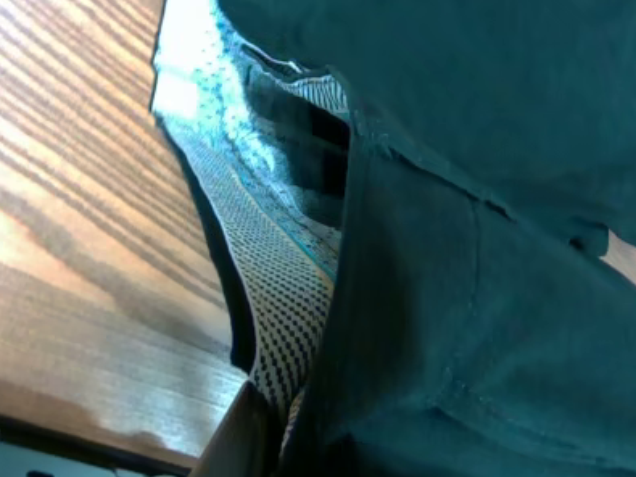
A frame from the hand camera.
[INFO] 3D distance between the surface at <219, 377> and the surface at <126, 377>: 6.2 cm
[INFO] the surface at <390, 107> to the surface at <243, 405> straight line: 26.3 cm
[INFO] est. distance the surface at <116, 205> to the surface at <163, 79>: 7.3 cm
